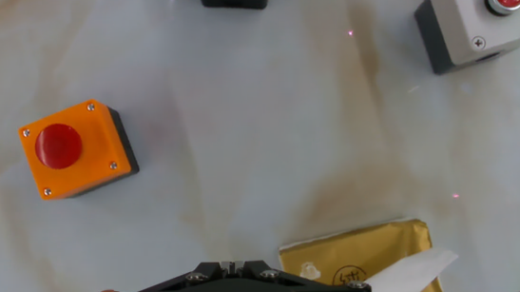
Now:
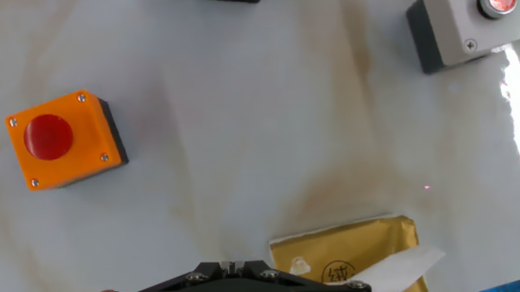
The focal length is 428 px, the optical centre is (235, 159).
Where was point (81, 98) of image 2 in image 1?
[90, 107]
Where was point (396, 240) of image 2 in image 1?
[409, 243]
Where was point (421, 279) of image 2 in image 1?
[435, 282]
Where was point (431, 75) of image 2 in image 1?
[441, 75]
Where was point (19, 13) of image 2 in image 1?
[33, 28]
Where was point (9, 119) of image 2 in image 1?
[23, 130]
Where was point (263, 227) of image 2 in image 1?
[274, 233]
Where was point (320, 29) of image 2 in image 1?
[327, 33]
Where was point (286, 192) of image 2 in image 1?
[296, 197]
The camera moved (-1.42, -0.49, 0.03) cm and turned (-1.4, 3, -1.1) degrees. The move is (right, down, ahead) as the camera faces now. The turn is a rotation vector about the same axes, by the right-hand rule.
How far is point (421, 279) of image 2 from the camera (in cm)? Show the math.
In image 1: (435, 282)
Lens distortion: small
Without the rotation = (435, 282) rotated by (1.4, -3, 1.1) degrees = (405, 272)
Disparity in x = 405 - 421 = -16 px
Pixels from centre = 405 - 235 = 170 px
Depth = (focal length · move right - pixels from centre · move ahead) / disparity = (428 · (-1.42) - 170 · 0.03) / (-16) = (-607.76 - 5.1) / (-16) = -612.86 / (-16) = 38.3 cm
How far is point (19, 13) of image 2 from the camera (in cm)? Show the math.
In image 1: (33, 28)
Lens distortion: small
Without the rotation = (33, 28) rotated by (1.4, -3, 1.1) degrees = (6, 9)
Disparity in x = 6 - 19 = -13 px
Pixels from centre = 6 - 235 = -229 px
Depth = (focal length · move right - pixels from centre · move ahead) / disparity = (428 · (-1.42) - (-229) · 0.03) / (-13) = (-607.76 - (-6.87)) / (-13) = -600.89 / (-13) = 46.2 cm
